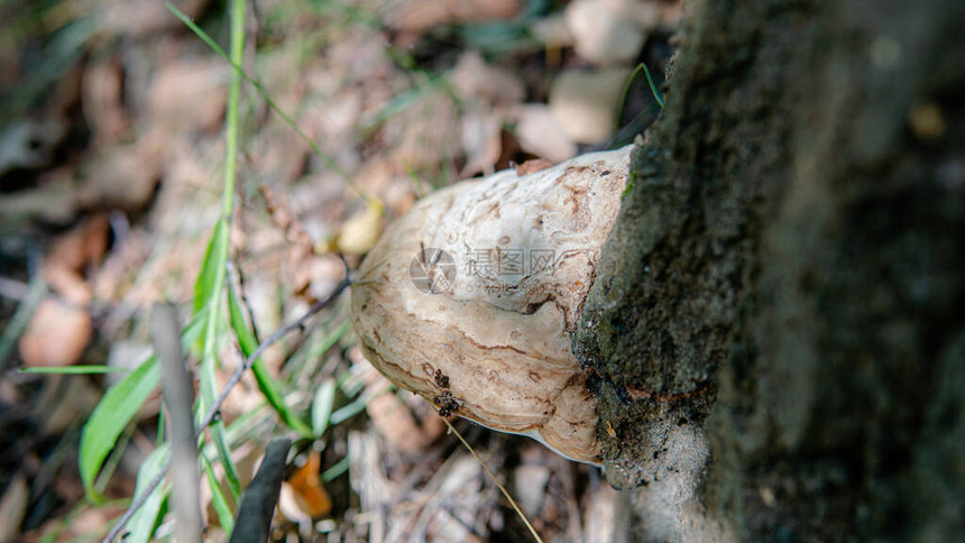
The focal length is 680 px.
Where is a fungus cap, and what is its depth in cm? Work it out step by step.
Location: (495, 297)
Endpoints: (452, 412), (544, 169)
Size in the image = √((544 − 452)² + (412 − 169)²) = 260 px
True size ≈ 8.4 cm
Depth = focal length × true size ÷ size in the image = 680 × 8.4 ÷ 260 = 22.0 cm
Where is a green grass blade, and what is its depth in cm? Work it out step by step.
Location: (260, 367)
Endpoints: (228, 285), (305, 436)
Size in the image = √((305 − 228)² + (436 − 285)²) = 169 px
True size ≈ 7.0 cm
Depth = focal length × true size ÷ size in the image = 680 × 7.0 ÷ 169 = 28.2 cm
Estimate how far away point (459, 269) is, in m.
0.23
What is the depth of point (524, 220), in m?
0.22
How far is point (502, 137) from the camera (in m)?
0.38
